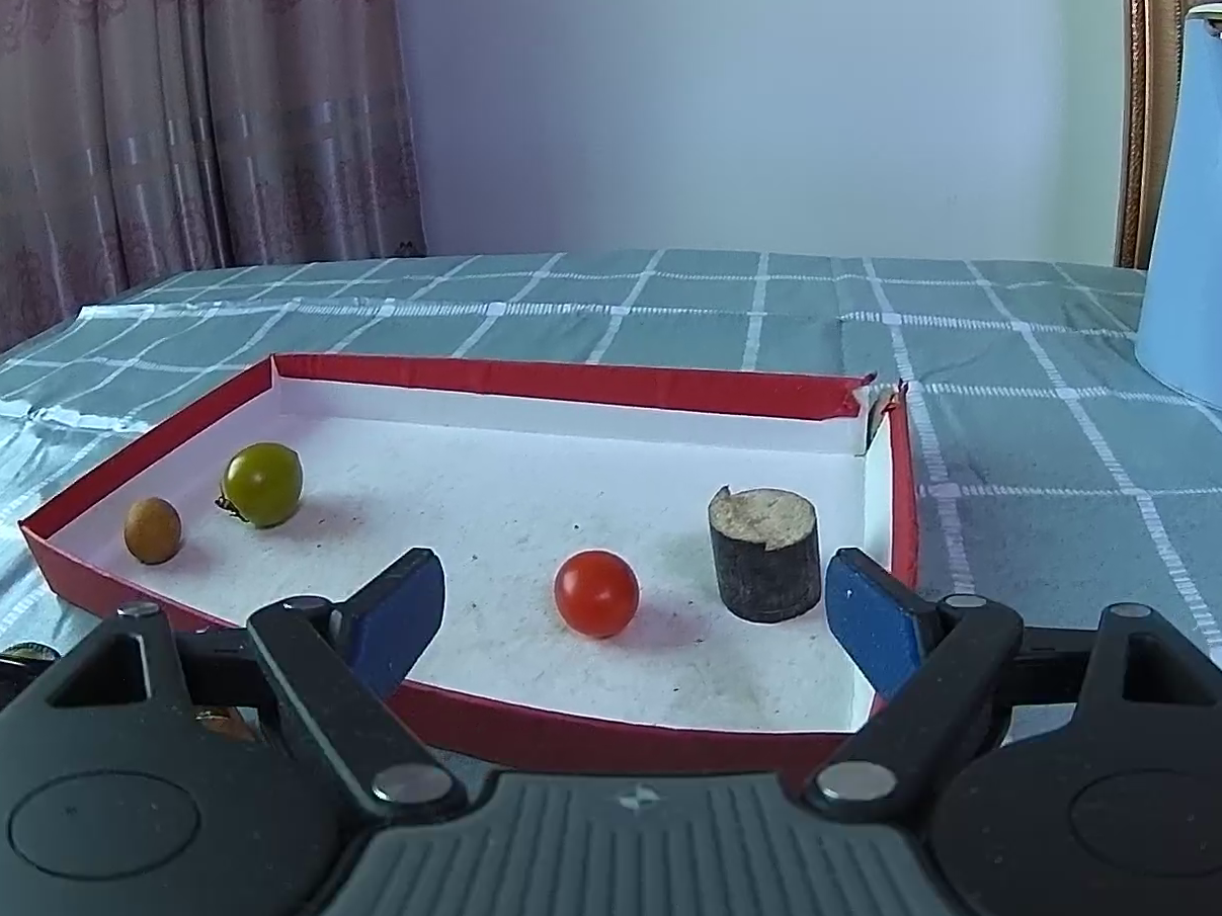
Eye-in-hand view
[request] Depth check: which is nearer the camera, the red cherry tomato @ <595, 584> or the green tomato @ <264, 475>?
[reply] Closer: the red cherry tomato
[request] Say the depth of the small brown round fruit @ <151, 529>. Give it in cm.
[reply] That's 25.9 centimetres.
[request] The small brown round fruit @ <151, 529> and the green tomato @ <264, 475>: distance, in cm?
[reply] Somewhere around 5.6 centimetres.
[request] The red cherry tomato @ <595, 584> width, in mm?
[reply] It measures about 26 millimetres.
